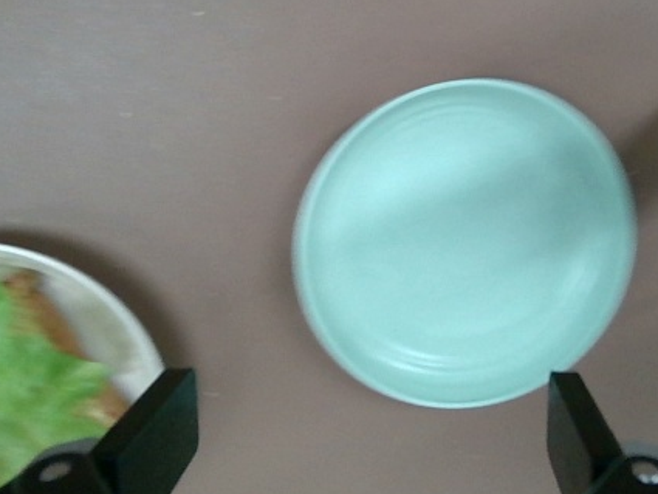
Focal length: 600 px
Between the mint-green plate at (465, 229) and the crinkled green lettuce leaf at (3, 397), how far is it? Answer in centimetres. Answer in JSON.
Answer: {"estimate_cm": 26.7}
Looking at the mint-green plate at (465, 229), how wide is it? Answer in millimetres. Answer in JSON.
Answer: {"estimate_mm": 202}
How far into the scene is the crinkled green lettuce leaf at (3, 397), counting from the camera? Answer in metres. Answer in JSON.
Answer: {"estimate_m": 0.313}
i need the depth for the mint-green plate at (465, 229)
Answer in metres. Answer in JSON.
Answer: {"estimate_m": 0.368}
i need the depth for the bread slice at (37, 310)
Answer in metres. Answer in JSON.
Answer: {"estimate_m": 0.324}
